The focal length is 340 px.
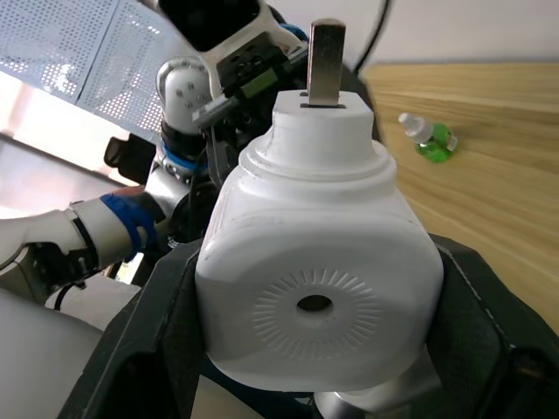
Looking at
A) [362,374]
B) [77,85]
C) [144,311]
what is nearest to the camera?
[144,311]

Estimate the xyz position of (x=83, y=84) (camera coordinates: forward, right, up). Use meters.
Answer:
(1.256, -0.725, 0.467)

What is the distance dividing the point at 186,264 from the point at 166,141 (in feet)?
0.848

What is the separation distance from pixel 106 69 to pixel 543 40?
1.321 metres

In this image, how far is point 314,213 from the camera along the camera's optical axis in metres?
0.069

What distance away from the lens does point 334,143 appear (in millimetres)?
71

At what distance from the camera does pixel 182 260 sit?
0.079 meters

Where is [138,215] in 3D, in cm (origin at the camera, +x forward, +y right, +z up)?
(32.4, -13.3, -0.6)

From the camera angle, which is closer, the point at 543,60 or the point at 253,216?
the point at 253,216

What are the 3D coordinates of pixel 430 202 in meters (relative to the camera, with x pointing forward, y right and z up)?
(0.406, 0.183, 0.007)

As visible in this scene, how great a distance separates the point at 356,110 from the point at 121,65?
1.413 metres

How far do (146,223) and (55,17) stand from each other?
48.30 inches

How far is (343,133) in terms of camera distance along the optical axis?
0.070 metres

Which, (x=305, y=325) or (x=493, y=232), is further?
(x=493, y=232)

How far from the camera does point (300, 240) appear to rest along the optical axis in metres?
0.068

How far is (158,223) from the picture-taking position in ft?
1.103

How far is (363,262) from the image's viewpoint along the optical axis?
0.233ft

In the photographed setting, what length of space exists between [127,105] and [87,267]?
47.53 inches

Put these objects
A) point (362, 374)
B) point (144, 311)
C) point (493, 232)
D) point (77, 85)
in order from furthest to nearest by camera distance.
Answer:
point (77, 85) > point (493, 232) > point (362, 374) > point (144, 311)

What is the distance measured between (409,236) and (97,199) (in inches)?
12.65

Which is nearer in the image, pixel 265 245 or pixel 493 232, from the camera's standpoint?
pixel 265 245

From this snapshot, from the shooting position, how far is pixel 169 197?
1.095 feet

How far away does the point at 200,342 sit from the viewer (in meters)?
0.083
